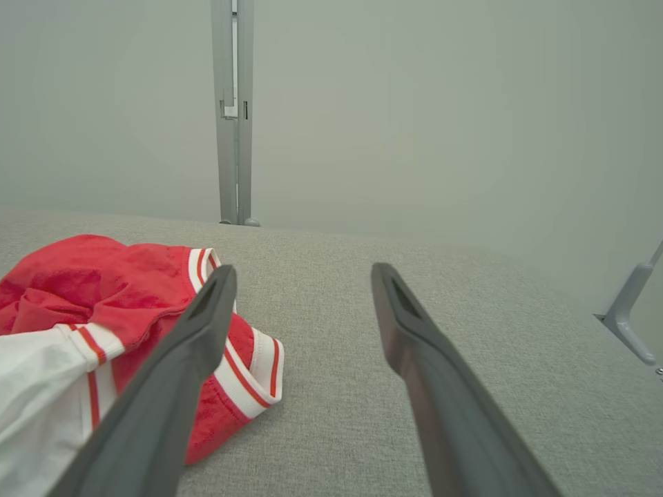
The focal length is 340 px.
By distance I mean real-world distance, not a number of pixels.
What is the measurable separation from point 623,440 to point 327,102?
0.65 metres

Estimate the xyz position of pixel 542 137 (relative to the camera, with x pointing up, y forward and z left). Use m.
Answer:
(0.226, 0.732, -0.424)

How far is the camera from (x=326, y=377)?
0.838 feet

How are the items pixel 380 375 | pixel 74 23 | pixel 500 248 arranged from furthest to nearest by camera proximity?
1. pixel 500 248
2. pixel 74 23
3. pixel 380 375

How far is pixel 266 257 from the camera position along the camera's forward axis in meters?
0.40

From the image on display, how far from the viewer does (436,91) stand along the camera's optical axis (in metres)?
0.69

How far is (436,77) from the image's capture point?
26.66 inches

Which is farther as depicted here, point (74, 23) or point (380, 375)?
point (74, 23)

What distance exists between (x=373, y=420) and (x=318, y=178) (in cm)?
59.8

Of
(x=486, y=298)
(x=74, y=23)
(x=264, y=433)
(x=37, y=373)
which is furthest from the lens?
(x=74, y=23)

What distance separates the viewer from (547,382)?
29.4cm

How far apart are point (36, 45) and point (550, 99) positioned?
102.7 cm

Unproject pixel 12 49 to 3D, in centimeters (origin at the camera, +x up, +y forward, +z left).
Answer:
(40.9, 59.6, 64.7)

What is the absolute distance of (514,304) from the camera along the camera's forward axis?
1.288 ft

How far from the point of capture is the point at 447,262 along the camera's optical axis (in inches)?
17.98

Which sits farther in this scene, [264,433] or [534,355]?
[534,355]

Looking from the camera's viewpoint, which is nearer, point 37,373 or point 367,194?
point 37,373

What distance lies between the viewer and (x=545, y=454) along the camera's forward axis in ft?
0.78

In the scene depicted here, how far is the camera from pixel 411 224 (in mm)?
817

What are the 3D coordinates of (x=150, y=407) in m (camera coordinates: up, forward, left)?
(-0.030, 0.059, 0.033)

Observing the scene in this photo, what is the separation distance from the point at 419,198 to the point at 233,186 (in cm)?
42.0

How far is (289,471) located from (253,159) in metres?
0.65

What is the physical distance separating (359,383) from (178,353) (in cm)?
20.9
